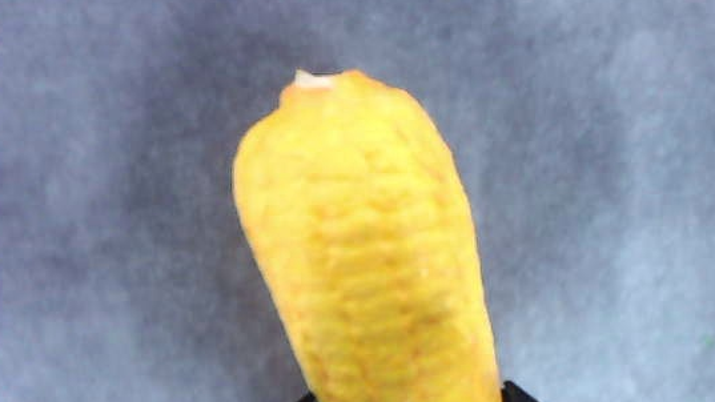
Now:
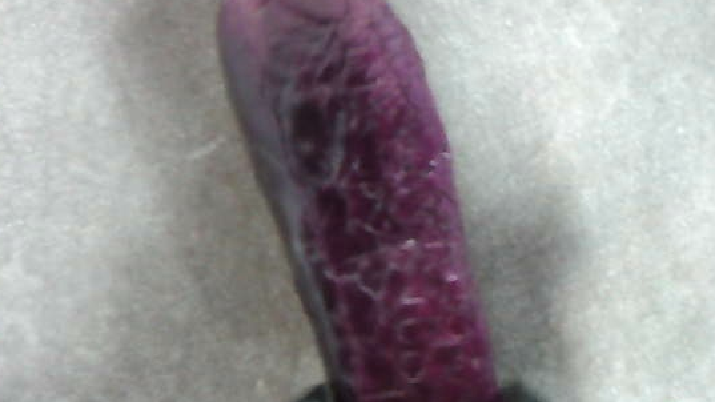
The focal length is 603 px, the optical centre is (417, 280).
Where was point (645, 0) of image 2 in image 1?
out of view
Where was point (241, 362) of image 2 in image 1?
out of view
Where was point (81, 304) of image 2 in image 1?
[630, 132]
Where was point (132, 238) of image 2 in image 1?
[693, 82]
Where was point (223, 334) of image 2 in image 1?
out of view
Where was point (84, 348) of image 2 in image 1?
[619, 174]
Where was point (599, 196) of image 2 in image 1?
out of view
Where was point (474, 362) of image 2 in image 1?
moved
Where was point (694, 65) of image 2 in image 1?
out of view
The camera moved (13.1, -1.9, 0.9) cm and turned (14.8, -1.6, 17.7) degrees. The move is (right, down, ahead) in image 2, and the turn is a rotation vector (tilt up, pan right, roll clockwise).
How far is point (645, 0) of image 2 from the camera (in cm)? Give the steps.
In image 1: out of view, so can't triangulate
Estimated depth ≈ 17.1 cm
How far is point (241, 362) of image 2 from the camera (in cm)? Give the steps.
In image 1: out of view, so can't triangulate
Estimated depth ≈ 15.0 cm
